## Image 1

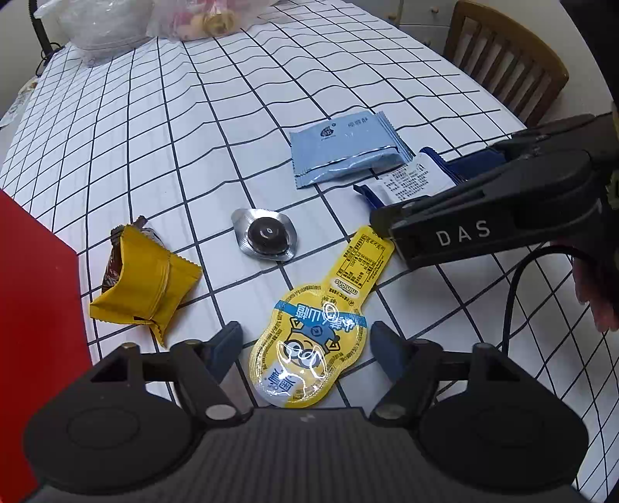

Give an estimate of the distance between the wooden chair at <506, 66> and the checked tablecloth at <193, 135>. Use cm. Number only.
96.8
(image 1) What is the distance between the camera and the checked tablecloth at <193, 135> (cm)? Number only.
23.1
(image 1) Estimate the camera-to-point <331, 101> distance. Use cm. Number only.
24.9
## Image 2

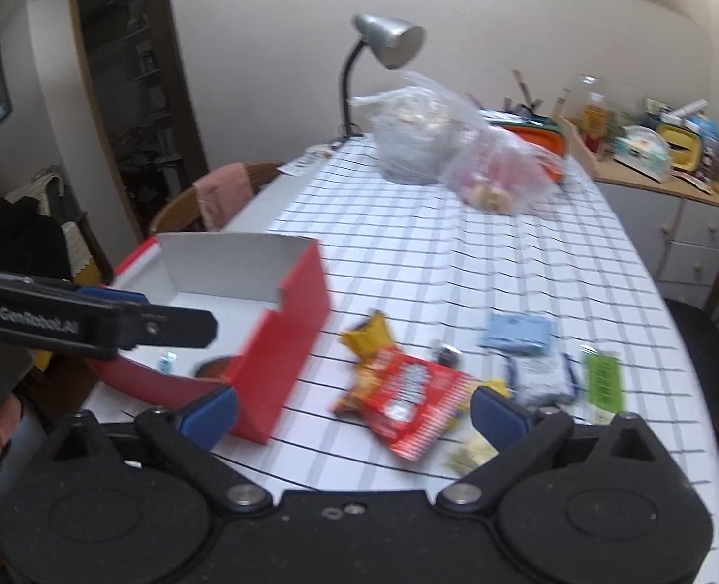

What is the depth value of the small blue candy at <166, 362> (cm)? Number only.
42.2
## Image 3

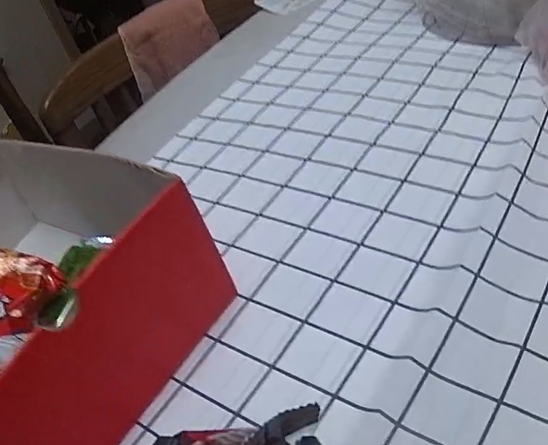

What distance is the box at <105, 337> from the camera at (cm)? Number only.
29.3
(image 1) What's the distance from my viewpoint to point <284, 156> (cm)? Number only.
21.8
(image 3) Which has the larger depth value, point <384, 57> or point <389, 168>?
point <384, 57>
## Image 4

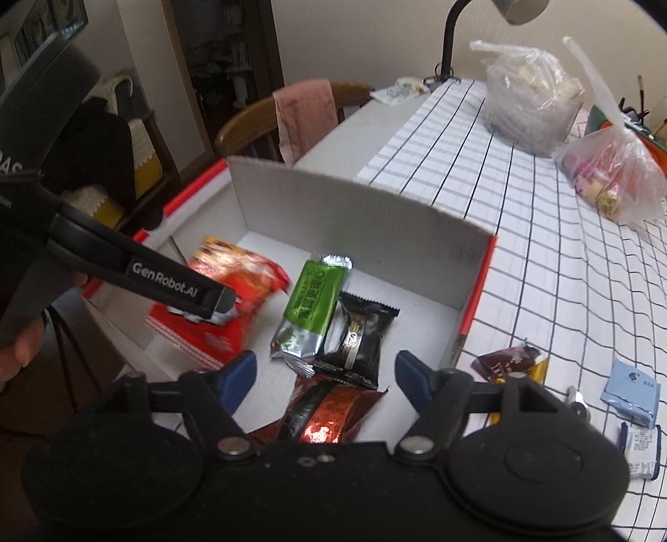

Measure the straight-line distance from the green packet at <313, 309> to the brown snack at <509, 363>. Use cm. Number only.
17.7
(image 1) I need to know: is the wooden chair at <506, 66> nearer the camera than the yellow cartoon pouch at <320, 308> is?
no
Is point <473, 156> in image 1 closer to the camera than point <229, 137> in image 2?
yes
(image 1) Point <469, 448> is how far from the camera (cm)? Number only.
4.3
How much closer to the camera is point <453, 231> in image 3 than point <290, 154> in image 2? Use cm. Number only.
82.8
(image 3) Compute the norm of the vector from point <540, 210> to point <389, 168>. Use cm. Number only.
13.2
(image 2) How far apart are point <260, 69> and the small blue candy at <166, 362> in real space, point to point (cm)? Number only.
103.8
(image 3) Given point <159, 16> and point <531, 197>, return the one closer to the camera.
point <531, 197>
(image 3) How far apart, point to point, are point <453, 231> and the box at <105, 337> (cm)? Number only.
25.0
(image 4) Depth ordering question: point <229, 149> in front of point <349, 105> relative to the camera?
yes
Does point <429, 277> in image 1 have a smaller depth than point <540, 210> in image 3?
yes
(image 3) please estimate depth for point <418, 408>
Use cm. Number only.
28.7
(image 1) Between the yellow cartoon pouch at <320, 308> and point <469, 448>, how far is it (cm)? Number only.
11.9
